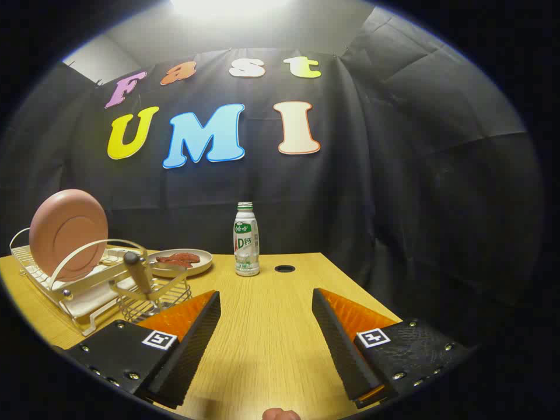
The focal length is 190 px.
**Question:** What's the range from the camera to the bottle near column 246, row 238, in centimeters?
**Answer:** Roughly 41.9 cm from the viewpoint.

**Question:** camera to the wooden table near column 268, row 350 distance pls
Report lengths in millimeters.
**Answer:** The depth is 155 mm.

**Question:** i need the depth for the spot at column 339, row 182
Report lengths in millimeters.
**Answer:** It's 694 mm away.

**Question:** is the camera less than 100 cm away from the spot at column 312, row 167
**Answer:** Yes.

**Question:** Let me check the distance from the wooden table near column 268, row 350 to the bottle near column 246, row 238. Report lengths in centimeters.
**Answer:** Somewhere around 29.1 cm.

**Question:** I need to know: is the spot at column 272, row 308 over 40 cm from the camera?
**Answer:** No.

